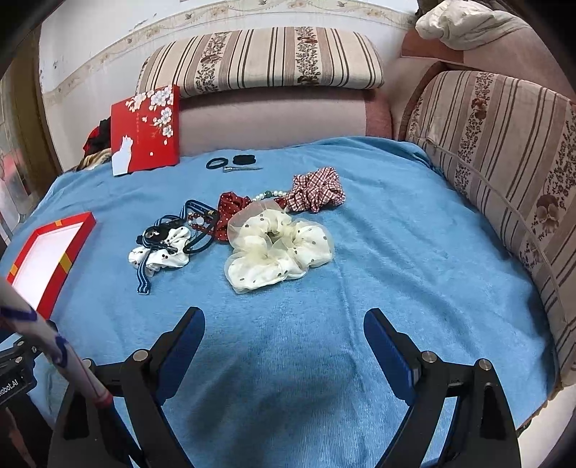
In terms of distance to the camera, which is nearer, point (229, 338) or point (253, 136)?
point (229, 338)

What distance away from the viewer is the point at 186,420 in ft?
0.435

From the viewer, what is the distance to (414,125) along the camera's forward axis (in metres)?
0.486

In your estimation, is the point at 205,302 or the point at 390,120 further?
the point at 390,120

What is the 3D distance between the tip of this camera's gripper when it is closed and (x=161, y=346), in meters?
0.075

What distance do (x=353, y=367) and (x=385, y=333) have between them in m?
0.104

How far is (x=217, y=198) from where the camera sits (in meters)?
0.366

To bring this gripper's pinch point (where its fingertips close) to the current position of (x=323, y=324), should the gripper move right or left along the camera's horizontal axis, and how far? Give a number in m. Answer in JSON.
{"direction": "right", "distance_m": 0.036}

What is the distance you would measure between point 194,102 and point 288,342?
66.4 cm

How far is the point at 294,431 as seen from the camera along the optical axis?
0.130 metres

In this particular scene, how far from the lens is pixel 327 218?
1.029ft

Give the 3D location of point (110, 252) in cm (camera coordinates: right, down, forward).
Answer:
(-28.5, 0.6, 28.0)

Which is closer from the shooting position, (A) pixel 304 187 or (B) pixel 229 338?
(B) pixel 229 338

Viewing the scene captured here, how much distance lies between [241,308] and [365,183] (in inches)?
12.52

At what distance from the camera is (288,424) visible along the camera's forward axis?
0.135 metres

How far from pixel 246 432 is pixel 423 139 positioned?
686 millimetres

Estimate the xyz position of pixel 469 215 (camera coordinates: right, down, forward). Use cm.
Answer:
(35.8, -6.4, 31.3)

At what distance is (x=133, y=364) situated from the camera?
2.35 inches

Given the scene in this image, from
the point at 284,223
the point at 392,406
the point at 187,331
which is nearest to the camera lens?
the point at 187,331

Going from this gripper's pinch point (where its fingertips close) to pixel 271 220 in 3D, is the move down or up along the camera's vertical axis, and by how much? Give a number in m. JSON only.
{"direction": "up", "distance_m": 0.069}

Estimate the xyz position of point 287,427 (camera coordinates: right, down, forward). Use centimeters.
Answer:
(0.2, 14.2, 13.3)

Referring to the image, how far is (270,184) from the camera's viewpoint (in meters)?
0.396

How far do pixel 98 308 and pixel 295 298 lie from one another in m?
0.257

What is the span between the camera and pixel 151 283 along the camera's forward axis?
0.793ft

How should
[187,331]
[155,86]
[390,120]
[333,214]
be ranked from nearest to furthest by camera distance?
[187,331] → [333,214] → [155,86] → [390,120]

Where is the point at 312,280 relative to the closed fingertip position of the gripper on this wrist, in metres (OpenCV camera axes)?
(0.029, -0.001, 0.111)

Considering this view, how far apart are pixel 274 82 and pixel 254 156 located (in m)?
0.225
